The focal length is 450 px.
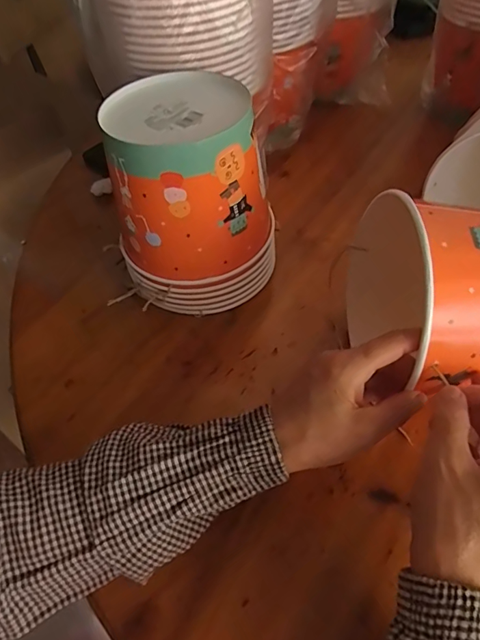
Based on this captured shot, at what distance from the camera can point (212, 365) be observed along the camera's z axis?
0.425m

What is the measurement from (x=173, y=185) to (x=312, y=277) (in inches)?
7.85

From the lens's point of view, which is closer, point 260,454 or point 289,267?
point 260,454

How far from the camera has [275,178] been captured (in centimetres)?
61.7

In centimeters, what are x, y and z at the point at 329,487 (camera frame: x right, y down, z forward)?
(7.0, 12.9, 34.6)

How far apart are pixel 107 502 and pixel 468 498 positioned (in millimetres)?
210

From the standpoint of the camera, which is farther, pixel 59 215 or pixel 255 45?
pixel 59 215

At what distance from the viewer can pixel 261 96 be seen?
482 millimetres

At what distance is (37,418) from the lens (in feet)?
1.293

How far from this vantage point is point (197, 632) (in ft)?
0.964

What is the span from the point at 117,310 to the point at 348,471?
0.279 meters

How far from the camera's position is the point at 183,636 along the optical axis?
0.293m

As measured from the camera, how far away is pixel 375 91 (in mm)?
720

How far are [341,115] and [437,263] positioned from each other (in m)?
0.527

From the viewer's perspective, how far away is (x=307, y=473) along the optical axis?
352 mm

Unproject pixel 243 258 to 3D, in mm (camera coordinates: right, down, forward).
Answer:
(4, -60, 437)

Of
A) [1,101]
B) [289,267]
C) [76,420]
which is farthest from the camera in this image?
[1,101]

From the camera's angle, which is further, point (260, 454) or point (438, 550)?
point (260, 454)

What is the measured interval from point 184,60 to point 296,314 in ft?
0.879

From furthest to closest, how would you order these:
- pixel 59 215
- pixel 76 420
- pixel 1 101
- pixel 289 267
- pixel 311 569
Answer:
pixel 1 101, pixel 59 215, pixel 289 267, pixel 76 420, pixel 311 569

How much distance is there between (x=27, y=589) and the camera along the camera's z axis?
0.908ft

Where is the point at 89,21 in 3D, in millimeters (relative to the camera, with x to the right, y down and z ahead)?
(-143, -284, 425)

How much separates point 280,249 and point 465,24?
387 millimetres
